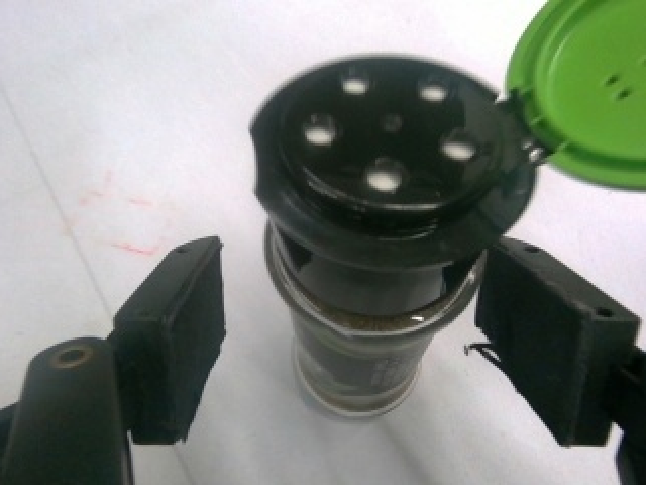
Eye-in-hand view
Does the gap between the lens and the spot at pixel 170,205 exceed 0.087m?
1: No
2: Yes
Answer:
2
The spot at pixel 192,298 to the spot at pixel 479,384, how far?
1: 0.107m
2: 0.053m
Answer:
1
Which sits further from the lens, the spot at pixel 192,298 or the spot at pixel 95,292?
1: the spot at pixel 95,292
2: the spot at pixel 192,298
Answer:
1
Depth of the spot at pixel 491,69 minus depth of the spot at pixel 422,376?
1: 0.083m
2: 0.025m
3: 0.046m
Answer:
1
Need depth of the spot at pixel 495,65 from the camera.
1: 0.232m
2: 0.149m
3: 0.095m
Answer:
1
